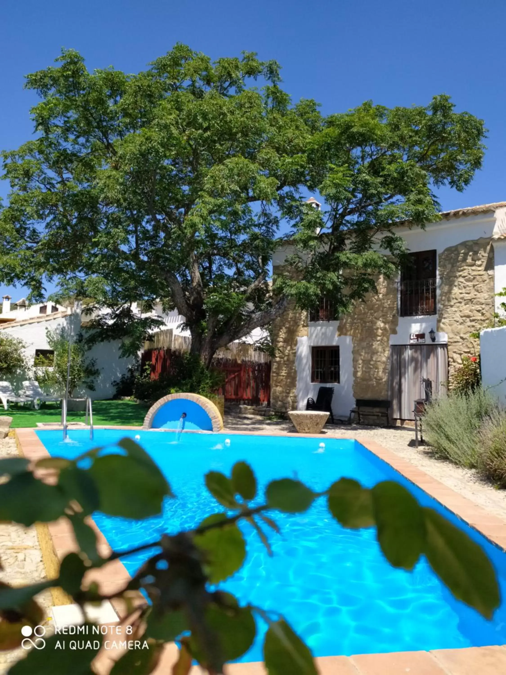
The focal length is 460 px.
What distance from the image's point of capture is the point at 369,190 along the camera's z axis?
12.4 metres

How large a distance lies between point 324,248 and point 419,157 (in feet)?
14.4

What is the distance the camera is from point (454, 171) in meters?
14.6

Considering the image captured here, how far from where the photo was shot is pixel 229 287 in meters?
14.5

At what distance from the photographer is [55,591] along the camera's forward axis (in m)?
0.35

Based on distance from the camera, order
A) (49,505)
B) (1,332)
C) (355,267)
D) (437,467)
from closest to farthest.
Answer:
(49,505)
(437,467)
(355,267)
(1,332)

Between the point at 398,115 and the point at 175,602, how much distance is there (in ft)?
51.9

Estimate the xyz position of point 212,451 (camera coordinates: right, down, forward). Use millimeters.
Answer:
(-853, 2384, 9656)

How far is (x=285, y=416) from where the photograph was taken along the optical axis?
16.2 m

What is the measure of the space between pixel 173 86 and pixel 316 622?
14632 mm

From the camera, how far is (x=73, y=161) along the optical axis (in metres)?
14.1

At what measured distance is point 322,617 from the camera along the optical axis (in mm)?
3621

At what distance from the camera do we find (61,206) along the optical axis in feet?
45.3

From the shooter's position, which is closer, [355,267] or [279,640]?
[279,640]

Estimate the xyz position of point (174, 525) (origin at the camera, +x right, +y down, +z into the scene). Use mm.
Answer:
(-87, 209, 515)

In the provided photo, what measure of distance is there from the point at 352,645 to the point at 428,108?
570 inches

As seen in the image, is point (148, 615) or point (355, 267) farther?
point (355, 267)

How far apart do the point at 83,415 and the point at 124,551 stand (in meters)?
15.3

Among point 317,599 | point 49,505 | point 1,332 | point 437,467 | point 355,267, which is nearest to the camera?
point 49,505

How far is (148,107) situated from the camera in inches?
508

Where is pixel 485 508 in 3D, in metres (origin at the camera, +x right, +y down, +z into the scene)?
(2.68, 1.97, 5.34)

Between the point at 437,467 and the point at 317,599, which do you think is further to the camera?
the point at 437,467

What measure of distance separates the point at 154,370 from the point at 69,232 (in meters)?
8.11
